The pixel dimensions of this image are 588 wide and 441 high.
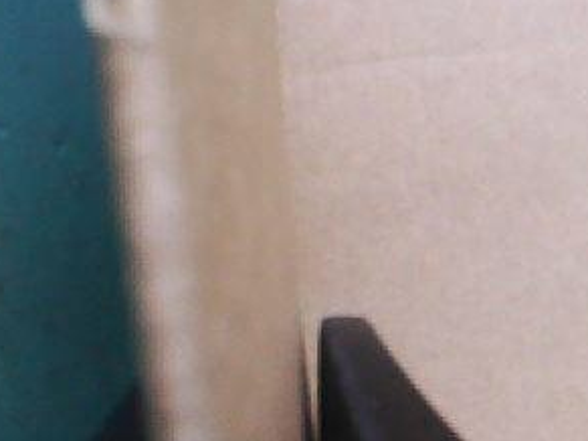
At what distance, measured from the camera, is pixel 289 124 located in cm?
14.7

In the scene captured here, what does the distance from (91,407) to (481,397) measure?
61 mm

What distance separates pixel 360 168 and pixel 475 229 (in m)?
0.020

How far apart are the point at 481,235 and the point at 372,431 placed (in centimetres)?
6.8

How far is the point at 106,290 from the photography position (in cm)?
15.5

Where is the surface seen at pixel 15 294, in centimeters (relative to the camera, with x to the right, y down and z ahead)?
(-4.3, 1.1, 15.4)

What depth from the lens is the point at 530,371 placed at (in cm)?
16.1

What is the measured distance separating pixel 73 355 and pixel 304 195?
0.045 metres

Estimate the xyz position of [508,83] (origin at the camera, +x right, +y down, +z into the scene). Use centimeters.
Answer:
(3.2, -2.0, 14.8)

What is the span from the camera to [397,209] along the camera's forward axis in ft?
0.499

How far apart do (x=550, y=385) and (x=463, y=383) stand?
1.4 cm

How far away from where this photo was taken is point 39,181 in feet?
0.489

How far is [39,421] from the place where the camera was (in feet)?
0.530

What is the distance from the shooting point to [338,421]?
0.100 m

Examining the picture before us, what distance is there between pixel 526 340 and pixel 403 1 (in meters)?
0.056

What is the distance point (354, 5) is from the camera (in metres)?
0.143

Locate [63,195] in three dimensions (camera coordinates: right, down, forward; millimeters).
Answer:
(-35, -4, 150)

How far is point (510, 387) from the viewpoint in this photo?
161 mm
